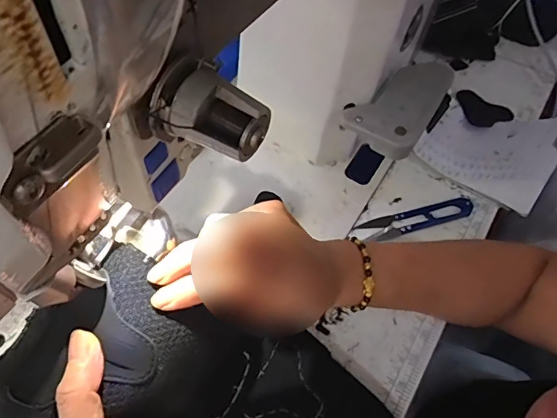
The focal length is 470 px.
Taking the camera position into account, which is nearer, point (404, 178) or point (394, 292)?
point (394, 292)

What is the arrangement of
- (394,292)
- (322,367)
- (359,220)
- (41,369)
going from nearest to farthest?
(41,369) < (394,292) < (322,367) < (359,220)

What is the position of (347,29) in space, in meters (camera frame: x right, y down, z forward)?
(0.054, -0.141, 0.371)

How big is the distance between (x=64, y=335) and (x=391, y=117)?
0.31 m

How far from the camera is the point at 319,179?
1.607 feet

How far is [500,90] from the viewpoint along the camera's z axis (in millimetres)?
540

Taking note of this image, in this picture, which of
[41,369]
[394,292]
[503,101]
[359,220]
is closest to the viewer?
[41,369]

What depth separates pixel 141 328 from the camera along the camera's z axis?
9.43 inches

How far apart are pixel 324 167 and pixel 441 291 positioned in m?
0.19

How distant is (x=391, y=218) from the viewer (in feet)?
1.55

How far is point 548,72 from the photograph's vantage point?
1.803 ft

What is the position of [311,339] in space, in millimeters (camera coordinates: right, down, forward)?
(28, 109, 396)

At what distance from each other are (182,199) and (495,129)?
0.34 metres

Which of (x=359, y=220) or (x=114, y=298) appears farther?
(x=359, y=220)

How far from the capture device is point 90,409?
0.22 metres

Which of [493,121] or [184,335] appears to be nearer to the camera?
[184,335]

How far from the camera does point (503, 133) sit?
497 mm

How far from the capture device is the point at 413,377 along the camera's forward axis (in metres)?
0.39

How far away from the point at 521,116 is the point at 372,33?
243 mm

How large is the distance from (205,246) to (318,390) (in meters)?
0.19

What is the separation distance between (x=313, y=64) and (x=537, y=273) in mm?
255

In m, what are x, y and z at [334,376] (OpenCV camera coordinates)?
(0.046, 0.136, 0.381)

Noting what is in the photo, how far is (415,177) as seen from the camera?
1.628 ft
